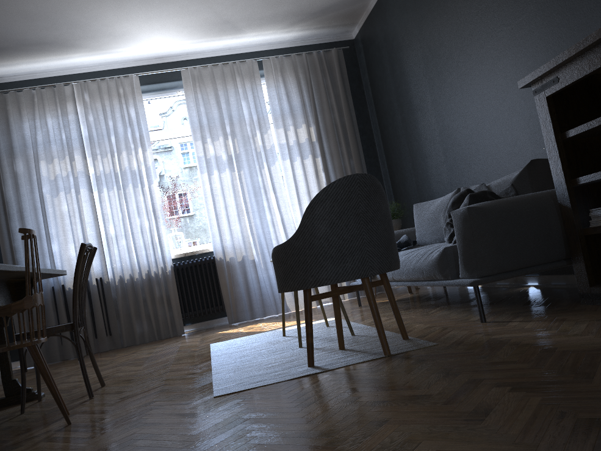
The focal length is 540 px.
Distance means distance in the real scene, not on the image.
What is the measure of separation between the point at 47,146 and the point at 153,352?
8.29ft

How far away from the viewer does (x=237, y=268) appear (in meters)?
5.69

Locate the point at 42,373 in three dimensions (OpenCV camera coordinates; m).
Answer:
(-1.07, 0.62, 2.23)

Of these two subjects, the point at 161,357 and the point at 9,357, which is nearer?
the point at 9,357

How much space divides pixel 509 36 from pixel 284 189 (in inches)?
114

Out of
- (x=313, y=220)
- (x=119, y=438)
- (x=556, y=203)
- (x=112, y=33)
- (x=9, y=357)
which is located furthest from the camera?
(x=112, y=33)

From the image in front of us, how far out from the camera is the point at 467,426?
4.31 feet

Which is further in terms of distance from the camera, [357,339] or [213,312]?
[213,312]

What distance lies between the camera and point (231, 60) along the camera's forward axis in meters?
6.11

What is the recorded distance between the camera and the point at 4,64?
5.40 metres

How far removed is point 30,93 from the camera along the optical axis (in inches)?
218

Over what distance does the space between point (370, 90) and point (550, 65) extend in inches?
148

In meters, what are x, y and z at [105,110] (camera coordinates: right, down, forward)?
(-2.02, -1.19, 5.60)

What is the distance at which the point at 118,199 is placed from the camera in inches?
219

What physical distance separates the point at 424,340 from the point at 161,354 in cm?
234

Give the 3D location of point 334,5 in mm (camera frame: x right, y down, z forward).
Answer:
(349, -2250, 5564)

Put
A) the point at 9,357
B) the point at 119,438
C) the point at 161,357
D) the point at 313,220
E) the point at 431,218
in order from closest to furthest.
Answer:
the point at 119,438 < the point at 313,220 < the point at 9,357 < the point at 161,357 < the point at 431,218

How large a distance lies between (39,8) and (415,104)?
338 centimetres

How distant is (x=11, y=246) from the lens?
5341mm

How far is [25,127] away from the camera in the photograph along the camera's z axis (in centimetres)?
552

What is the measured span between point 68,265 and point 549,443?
5.15 meters

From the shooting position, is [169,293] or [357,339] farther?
[169,293]

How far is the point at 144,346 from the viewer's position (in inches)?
202
